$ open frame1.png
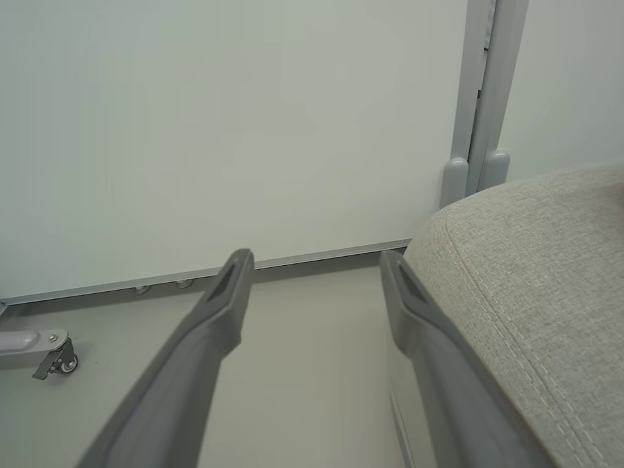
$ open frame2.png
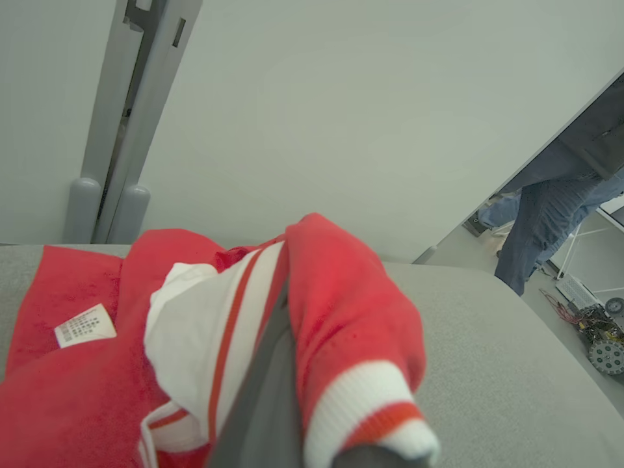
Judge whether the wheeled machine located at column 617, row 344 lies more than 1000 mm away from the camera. yes
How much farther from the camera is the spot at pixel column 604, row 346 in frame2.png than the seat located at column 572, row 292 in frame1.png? 1874 mm
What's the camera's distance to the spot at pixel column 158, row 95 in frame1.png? about 431 mm
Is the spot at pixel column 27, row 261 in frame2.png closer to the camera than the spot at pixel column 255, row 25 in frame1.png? yes
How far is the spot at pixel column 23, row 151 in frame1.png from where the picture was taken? about 460 mm
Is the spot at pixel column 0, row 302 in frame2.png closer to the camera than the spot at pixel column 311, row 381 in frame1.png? yes
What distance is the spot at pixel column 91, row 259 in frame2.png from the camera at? about 179 mm
